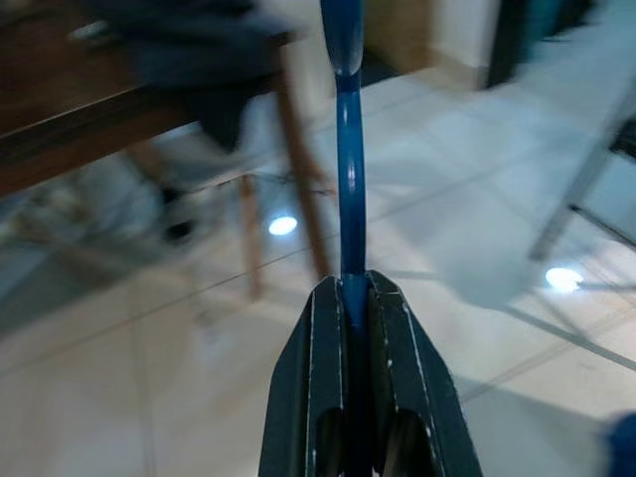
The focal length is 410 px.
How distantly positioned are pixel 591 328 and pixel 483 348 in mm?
238

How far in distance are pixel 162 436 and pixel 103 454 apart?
0.126 meters

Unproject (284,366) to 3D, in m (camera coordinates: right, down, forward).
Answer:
(-0.007, 0.024, 0.076)

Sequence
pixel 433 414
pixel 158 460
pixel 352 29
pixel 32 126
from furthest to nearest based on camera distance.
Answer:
pixel 158 460 > pixel 32 126 > pixel 352 29 > pixel 433 414

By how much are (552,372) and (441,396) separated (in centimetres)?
93.7

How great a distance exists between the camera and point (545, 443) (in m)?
0.781

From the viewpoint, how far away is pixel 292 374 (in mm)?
71

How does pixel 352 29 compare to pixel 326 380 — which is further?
pixel 352 29

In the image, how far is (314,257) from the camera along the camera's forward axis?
0.858 metres

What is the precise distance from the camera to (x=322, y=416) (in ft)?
0.207

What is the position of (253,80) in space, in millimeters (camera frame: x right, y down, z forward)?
(-87, -203, 526)

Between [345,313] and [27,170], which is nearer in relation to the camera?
[345,313]

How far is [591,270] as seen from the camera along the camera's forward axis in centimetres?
96.9

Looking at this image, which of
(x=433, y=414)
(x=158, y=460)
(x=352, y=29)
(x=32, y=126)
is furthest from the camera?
(x=158, y=460)

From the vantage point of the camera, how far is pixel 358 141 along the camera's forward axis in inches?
3.99

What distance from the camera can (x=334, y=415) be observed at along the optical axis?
0.209 ft

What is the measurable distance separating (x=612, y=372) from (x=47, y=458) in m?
1.192

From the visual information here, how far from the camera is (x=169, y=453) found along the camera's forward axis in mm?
833

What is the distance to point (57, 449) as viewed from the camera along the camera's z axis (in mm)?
875

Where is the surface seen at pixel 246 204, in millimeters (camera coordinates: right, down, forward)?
(-180, -81, 990)

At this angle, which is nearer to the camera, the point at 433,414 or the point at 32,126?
the point at 433,414

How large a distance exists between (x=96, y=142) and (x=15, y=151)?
8.2 centimetres

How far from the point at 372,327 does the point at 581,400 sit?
0.938 metres
